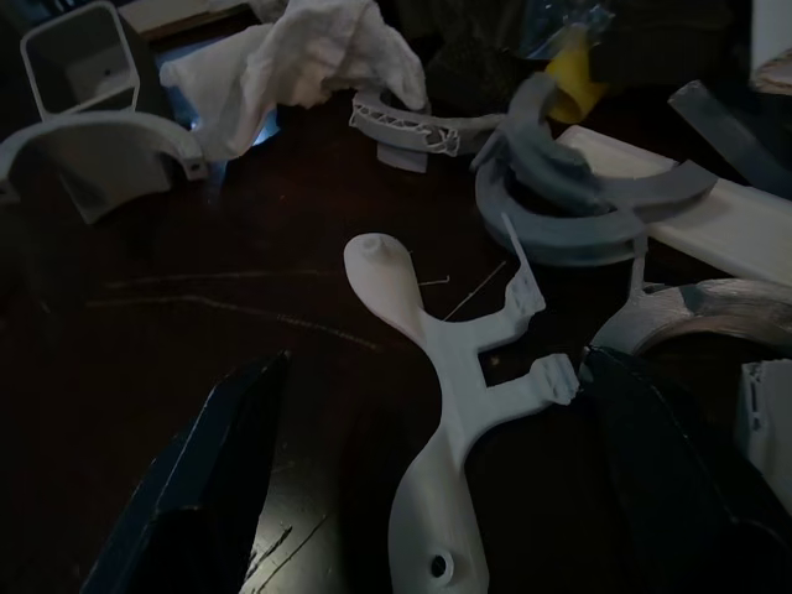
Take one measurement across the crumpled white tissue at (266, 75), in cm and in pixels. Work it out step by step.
Physical span ≈ 8.2 cm
Edge pixels: (185, 97), (404, 39)
Apparent span = √((404 - 185)² + (97 - 39)²) = 227 px
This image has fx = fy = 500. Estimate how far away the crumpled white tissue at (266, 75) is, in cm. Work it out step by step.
Depth = focal length × physical span / apparent span = 500 × 8.2 / 227 = 18.1 cm
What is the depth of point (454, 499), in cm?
10.4
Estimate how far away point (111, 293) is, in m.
0.178
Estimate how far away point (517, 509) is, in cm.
10.5
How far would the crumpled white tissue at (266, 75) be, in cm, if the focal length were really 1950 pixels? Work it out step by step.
Depth = focal length × physical span / apparent span = 1950 × 8.2 / 227 = 70.4 cm
